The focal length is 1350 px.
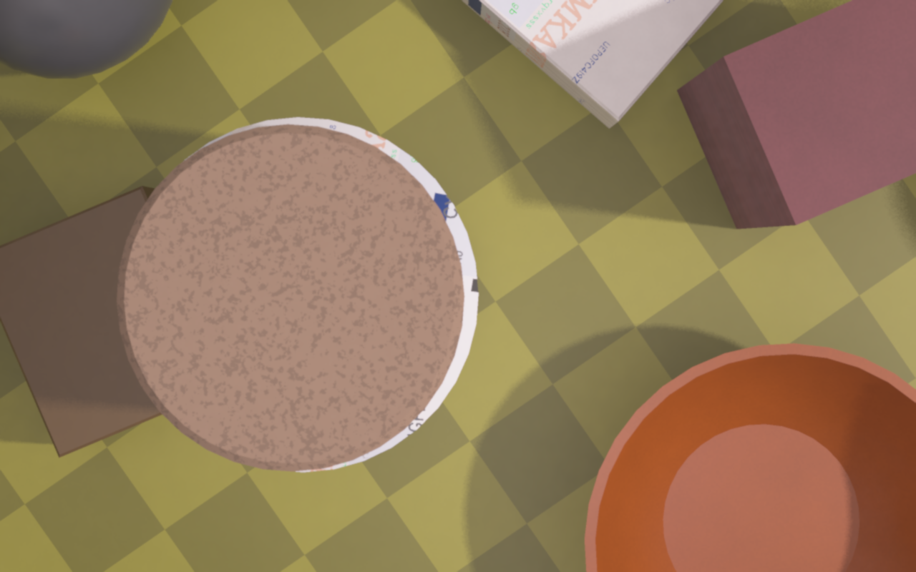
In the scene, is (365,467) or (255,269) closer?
(255,269)

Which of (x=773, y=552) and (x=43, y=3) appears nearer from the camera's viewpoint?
(x=43, y=3)

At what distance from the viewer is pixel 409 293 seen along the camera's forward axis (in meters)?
0.279

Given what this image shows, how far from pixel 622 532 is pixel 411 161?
0.151 metres

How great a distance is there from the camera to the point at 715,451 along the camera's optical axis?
0.408 meters

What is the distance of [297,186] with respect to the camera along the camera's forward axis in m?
0.279

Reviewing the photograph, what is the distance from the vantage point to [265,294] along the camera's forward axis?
0.917 feet

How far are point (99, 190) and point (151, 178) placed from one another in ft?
0.053

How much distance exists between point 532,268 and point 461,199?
30 mm

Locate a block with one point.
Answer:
(811, 114)

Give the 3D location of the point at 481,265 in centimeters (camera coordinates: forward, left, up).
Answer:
(41.0, -0.7, 0.6)

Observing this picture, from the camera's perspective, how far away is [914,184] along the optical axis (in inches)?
16.12

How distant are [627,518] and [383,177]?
163 millimetres

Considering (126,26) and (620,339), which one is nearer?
(126,26)

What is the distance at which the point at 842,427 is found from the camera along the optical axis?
40.1cm

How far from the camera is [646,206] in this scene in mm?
410

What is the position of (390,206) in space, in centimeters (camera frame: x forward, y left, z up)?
(27.9, 1.4, 1.6)

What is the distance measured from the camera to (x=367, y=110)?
409mm
